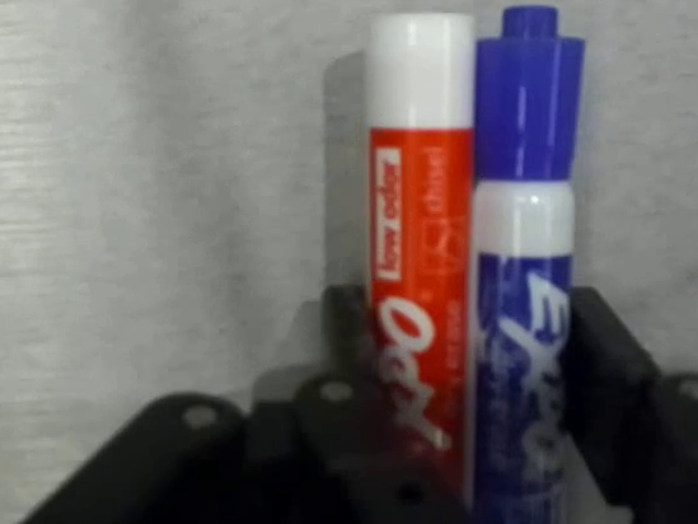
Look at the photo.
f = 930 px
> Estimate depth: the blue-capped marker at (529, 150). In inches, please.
6.0in
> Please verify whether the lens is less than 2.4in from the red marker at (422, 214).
no
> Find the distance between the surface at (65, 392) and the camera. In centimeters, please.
18.2cm
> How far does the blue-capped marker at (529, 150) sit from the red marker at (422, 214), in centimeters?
2.0cm
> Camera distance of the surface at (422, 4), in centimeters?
17.0cm
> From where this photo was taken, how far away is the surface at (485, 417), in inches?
6.3in
